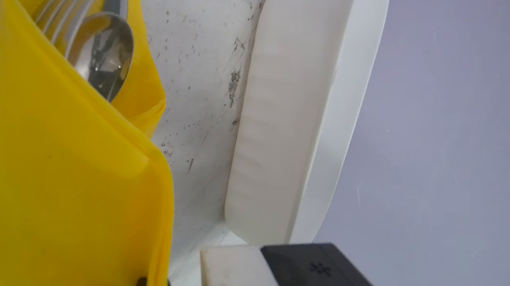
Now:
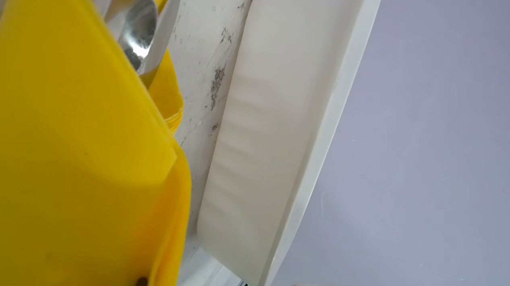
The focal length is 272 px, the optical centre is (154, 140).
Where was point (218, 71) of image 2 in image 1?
[234, 74]
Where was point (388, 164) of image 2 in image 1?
[427, 153]
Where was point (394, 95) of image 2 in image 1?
[429, 82]
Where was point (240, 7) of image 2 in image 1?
[250, 19]
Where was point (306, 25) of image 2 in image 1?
[306, 29]
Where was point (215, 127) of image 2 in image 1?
[235, 122]
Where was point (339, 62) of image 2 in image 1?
[335, 59]
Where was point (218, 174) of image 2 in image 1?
[239, 163]
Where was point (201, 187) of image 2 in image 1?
[226, 176]
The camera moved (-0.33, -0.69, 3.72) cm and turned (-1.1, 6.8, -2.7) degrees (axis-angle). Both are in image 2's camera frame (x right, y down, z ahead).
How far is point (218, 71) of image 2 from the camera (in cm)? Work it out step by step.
Same point in image 1: (234, 74)
Lens distortion: small
With the camera's turn undone = (234, 74) rotated by (1.1, -6.8, 2.7) degrees = (203, 73)
Parallax in x = 203 − 218 = -15 px
Pixels from centre = 203 − 154 = 49 px
Depth = (focal length × move right − pixels from centre × move ahead) / parallax = (272 × (-0.33) − 49 × 3.72) / (-15) = (-89.76 − 182.28) / (-15) = -272.04 / (-15) = 18.1 cm
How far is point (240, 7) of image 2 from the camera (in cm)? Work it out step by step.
Same point in image 1: (250, 19)
Lens distortion: small, but non-square pixels can throw off triangulation
Estimated depth ≈ 17.7 cm
